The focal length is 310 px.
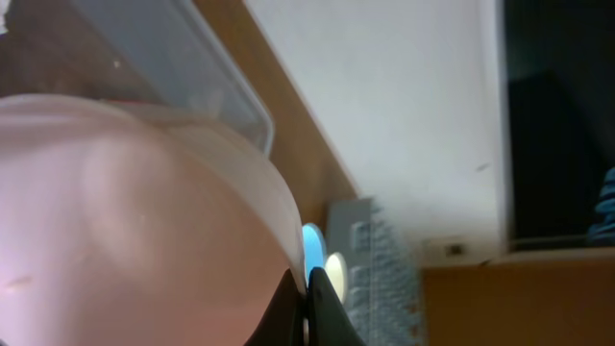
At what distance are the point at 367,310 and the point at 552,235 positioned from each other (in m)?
0.744

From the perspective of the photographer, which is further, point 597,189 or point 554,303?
point 554,303

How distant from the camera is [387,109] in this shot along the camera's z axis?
678 mm

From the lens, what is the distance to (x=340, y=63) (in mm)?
613

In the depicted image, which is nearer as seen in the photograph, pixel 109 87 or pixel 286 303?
pixel 286 303

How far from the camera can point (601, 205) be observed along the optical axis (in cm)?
80.4

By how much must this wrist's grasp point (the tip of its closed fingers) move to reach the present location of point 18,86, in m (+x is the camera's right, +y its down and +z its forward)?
(-0.215, -0.099, 0.136)

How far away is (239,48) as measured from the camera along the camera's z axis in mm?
501

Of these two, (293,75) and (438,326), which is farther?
(438,326)

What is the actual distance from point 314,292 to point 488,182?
0.864m

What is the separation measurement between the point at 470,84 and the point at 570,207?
1.713 ft

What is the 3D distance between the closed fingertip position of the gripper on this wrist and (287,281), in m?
0.015

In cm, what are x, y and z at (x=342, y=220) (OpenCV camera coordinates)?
(7.5, 10.2, 68.2)

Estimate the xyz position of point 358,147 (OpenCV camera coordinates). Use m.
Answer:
(0.127, -0.066, 0.782)

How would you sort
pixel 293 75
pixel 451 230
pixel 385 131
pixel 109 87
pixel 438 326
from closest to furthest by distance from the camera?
pixel 109 87
pixel 293 75
pixel 385 131
pixel 451 230
pixel 438 326

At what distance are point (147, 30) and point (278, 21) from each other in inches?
12.78

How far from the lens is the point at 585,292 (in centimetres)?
99.7

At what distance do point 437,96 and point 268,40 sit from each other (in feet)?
1.167

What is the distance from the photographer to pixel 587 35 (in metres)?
0.505

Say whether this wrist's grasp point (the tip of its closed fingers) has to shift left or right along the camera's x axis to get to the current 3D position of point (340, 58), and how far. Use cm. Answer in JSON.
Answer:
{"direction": "right", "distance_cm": 6.4}

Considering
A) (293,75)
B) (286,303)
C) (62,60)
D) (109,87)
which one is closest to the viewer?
(286,303)

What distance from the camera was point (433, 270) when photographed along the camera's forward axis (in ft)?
4.082

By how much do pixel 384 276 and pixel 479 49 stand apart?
19.69 inches

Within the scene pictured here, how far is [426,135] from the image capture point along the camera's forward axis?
0.718 metres

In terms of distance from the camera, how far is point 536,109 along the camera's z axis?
2.037 feet

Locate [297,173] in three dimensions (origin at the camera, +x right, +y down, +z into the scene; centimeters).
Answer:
(-2.1, -0.1, 60.6)

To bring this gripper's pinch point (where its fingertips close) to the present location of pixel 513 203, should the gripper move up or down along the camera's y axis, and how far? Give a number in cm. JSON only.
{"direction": "down", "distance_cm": 4.7}
